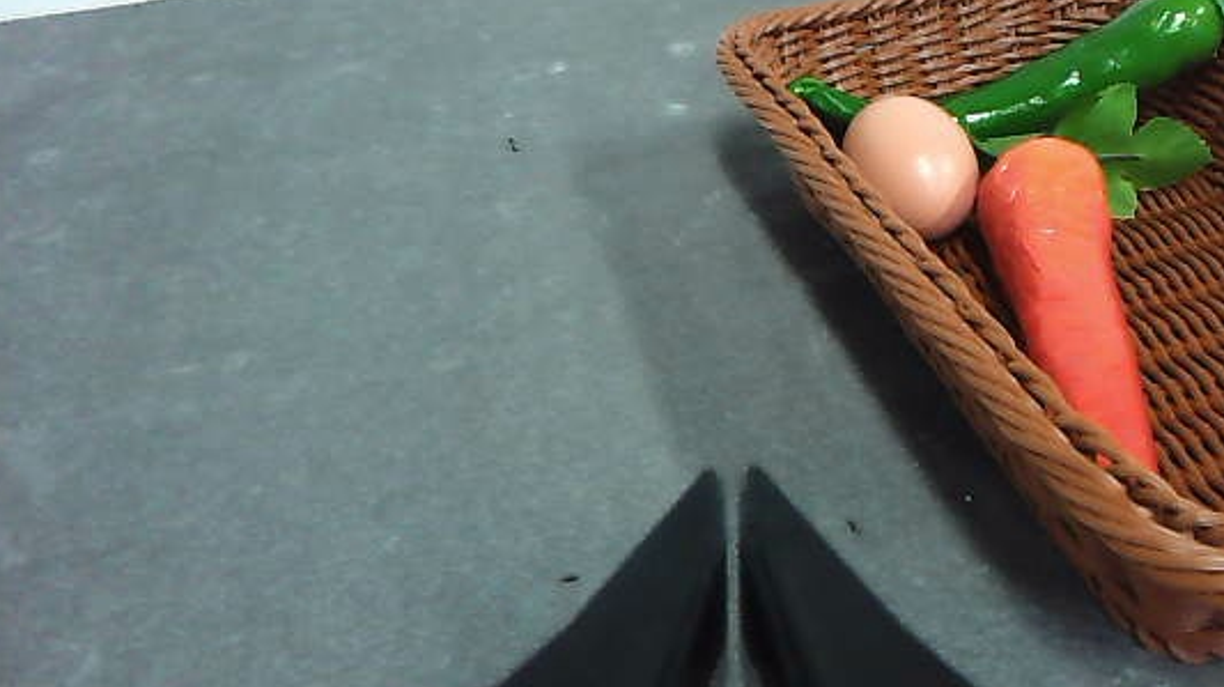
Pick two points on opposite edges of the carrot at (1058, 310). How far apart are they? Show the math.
True size ≈ 2.8 cm
Endpoints: (1018, 318), (1121, 299)
Size in pixels = √((1121 − 1018)² + (318 − 299)²) = 105 px
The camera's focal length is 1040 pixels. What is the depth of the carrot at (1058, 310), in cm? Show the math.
Depth = focal length × true size ÷ size in pixels = 1040 × 2.8 ÷ 105 = 27.7 cm
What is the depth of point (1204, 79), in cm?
40.0
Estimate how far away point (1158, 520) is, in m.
0.189
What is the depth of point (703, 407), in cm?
31.7
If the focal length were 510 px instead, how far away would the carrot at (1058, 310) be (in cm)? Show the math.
Depth = focal length × true size ÷ size in pixels = 510 × 2.8 ÷ 105 = 13.6 cm
